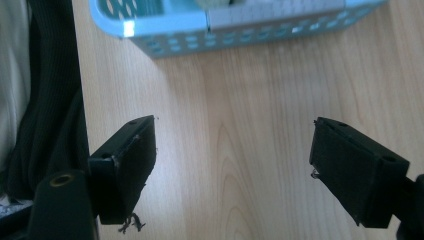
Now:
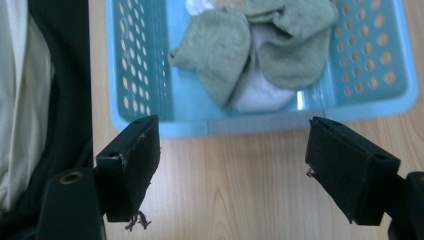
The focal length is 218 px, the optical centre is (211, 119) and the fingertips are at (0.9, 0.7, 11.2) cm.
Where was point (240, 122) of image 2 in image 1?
[244, 9]
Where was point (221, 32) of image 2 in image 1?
out of view
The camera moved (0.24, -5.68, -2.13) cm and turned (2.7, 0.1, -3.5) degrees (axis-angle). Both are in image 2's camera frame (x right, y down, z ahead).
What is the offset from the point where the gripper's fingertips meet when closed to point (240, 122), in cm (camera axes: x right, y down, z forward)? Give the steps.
Same point in image 1: (244, 9)
Lens distortion: small
With the camera's turn undone = (244, 9) rotated by (-2.7, -0.1, 3.5) degrees = (249, 24)
Disparity in y = 24 - 122 = -98 px
Pixels from centre = 24 - 119 = -95 px
Depth = (focal length · move down - pixels from centre · move ahead) / disparity = (218 · (-5.68) - (-95) · (-2.13)) / (-98) = (-1238.24 - 202.35) / (-98) = -1440.59 / (-98) = 14.7 cm
Right of the camera = (x - centre x) · depth / focal length = (240 - 211) · 14.7 / 218 = 2.0 cm
Down from the camera = (y - centre y) · depth / focal length = (122 - 119) · 14.7 / 218 = 0.2 cm
From the fingertips = (right, down, depth) - fingertips = (2.0, 0.2, 14.7) - (0.9, 0.7, 11.2) = (1.1, -0.5, 3.5) cm
Between the fingers? no
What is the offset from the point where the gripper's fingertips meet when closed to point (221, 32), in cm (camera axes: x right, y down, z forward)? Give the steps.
Same point in image 1: out of view, so can't triangulate
Depth ≈ 18.1 cm
Right of the camera = (x - centre x) · depth / focal length = (221 - 211) · 18.1 / 218 = 0.8 cm
Down from the camera = (y - centre y) · depth / focal length = (32 - 119) · 18.1 / 218 = -7.2 cm
From the fingertips = (right, down, depth) - fingertips = (0.8, -7.2, 18.1) - (0.9, 0.7, 11.2) = (-0.1, -7.9, 6.9) cm
Between the fingers? no
